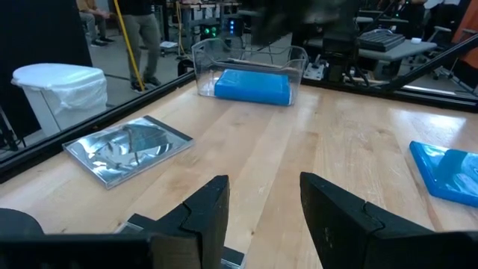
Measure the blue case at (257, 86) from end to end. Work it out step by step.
True size ≈ 16.8 cm
Opposite edges: (216, 82), (290, 90)
Size in pixels = √((290 - 216)² + (90 - 82)²) = 74 px
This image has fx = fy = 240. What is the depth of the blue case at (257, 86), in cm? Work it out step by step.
Depth = focal length × true size / size in pixels = 240 × 16.8 / 74 = 54.5 cm
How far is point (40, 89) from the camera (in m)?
1.208
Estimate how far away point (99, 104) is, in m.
1.399
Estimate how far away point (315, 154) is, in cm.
38.4
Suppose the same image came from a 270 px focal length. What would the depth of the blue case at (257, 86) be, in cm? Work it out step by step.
Depth = focal length × true size / size in pixels = 270 × 16.8 / 74 = 61.3 cm
